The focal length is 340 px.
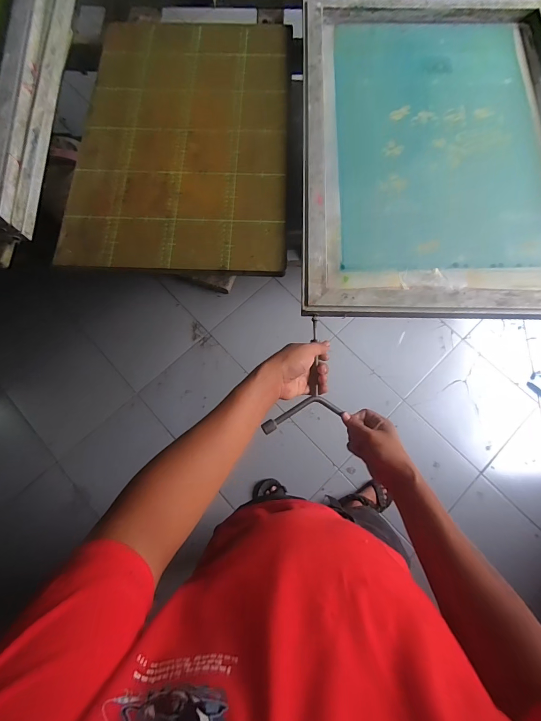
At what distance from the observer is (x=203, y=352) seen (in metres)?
1.503

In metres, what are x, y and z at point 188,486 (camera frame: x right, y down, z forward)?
(-0.085, 0.130, 0.353)

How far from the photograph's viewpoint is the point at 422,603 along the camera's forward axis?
30.7cm

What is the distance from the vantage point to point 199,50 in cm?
70.5

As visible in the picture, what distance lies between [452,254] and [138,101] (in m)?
0.653

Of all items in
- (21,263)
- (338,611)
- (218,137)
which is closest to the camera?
(338,611)

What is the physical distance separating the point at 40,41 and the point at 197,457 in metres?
0.759

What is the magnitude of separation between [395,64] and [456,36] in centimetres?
14.8

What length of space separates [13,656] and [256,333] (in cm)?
138.2

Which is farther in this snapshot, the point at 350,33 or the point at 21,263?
the point at 21,263

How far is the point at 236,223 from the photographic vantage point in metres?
0.596

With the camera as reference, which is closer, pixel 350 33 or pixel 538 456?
pixel 350 33

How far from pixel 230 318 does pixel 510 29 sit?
1175 millimetres

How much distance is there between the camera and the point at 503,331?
1.491 metres

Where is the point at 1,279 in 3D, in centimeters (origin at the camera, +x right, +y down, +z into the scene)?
(-108.2, -32.7, 137.7)

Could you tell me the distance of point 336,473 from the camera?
4.392 ft

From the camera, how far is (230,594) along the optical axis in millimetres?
288

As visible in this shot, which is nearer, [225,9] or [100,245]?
[100,245]

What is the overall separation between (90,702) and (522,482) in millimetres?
1596

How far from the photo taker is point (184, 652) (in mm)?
232

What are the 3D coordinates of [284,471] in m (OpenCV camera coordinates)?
(0.056, 0.437, 1.349)

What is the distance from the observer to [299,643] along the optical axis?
226mm

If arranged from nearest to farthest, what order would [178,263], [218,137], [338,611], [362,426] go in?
1. [338,611]
2. [362,426]
3. [178,263]
4. [218,137]
